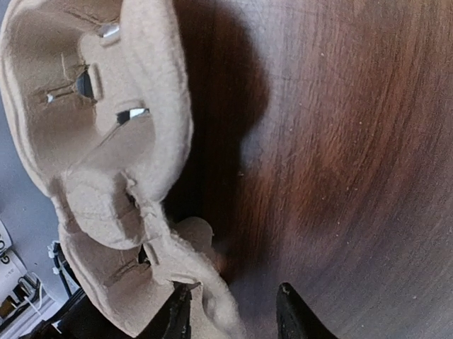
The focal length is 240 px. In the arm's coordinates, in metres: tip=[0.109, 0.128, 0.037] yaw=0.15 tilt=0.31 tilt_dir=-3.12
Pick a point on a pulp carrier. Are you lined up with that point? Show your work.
Pulp carrier: pixel (107, 141)
Spot straight below the gripper: (233, 296)
Error right in the picture ≈ -0.061 m
Error up in the picture ≈ 0.061 m
Picture right, in the arm's axes = (cos(yaw), sin(yaw)) = (cos(0.15), sin(0.15)) = (0.989, 0.149)
Picture up, in the arm's axes = (-sin(yaw), cos(yaw)) = (-0.149, 0.989)
Move = error right × picture right + error up × picture up = -0.061 × (0.989, 0.149) + 0.061 × (-0.149, 0.989) = (-0.069, 0.051) m
Goal = tip + move = (0.109, 0.128) + (-0.069, 0.051) = (0.040, 0.179) m
Distance to move = √((-0.069)² + 0.051²) = 0.086 m
Lined up (within 0.02 m)? 0.086 ≥ 0.02, so no
